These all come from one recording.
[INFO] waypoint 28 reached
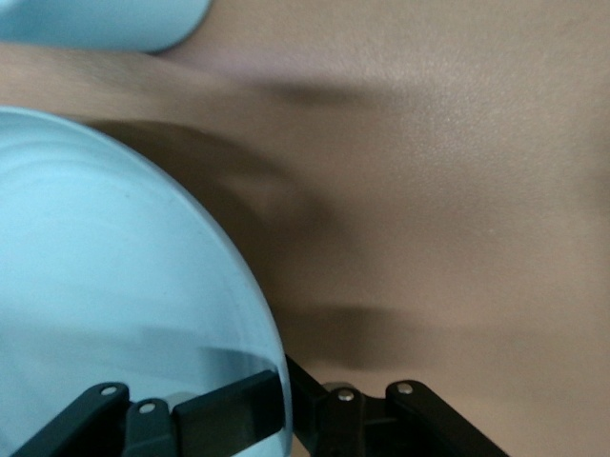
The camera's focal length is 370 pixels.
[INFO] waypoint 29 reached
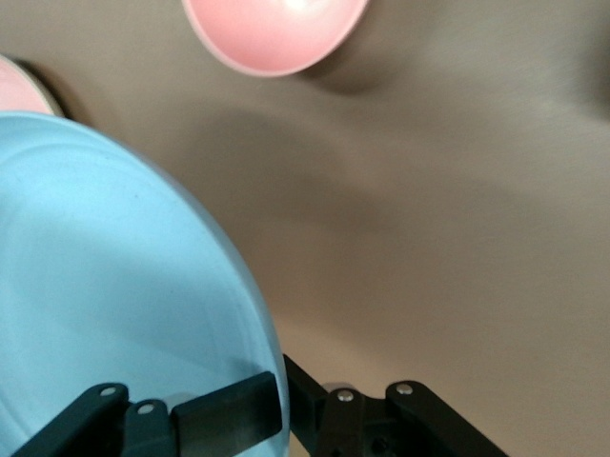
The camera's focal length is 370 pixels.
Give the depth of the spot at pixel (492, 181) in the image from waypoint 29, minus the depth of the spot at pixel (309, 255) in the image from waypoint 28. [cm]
11.6
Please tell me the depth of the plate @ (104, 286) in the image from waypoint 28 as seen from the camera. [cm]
15.8
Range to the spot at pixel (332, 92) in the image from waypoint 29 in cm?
29.4
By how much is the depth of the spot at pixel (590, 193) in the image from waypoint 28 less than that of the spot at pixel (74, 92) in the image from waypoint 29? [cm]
25.3
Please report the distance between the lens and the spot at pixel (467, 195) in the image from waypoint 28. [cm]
14.2
